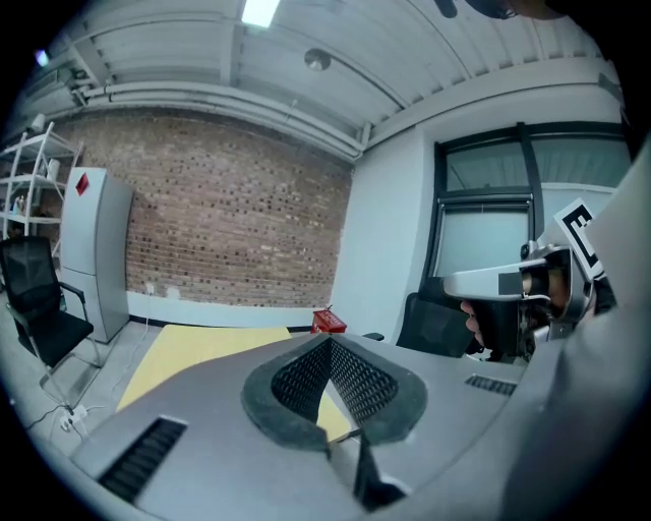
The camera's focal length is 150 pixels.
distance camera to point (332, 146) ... 65 inches
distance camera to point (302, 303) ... 78 inches
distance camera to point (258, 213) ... 61 inches
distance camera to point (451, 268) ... 45 inches
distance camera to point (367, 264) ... 64 inches
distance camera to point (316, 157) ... 70 inches
